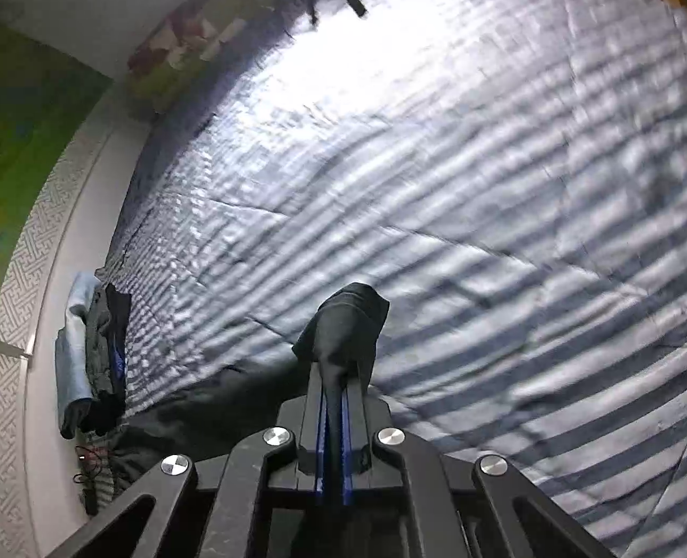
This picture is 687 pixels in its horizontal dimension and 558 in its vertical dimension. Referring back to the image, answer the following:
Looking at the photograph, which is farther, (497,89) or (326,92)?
(326,92)

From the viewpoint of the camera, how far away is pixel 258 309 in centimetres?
26.8

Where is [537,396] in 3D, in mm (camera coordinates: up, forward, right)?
(-52, 123, 88)

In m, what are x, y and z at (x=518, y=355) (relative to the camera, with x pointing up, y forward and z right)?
(-0.035, 0.135, 0.082)

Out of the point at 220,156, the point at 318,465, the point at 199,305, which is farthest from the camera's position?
the point at 220,156

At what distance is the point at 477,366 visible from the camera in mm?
146

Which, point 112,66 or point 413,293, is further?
point 112,66

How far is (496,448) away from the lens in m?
0.126

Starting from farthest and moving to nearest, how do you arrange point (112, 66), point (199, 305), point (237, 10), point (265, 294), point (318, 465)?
point (112, 66) → point (237, 10) → point (199, 305) → point (265, 294) → point (318, 465)

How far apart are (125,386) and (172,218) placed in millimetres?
310

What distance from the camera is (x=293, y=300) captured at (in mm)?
245

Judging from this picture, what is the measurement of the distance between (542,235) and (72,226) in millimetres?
1341

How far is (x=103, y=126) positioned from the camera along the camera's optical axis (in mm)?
1115

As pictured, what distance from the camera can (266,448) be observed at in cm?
7.0

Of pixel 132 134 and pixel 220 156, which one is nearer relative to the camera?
pixel 220 156

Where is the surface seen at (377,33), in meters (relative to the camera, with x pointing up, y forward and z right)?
(0.276, 0.293, 0.041)

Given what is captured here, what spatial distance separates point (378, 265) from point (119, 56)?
6.378ft

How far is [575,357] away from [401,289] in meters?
0.103

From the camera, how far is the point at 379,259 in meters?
0.205

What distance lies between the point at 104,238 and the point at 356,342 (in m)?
1.324

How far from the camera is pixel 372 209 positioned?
22.0cm

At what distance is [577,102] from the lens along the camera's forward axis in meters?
0.140

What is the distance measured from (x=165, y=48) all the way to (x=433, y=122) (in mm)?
1427
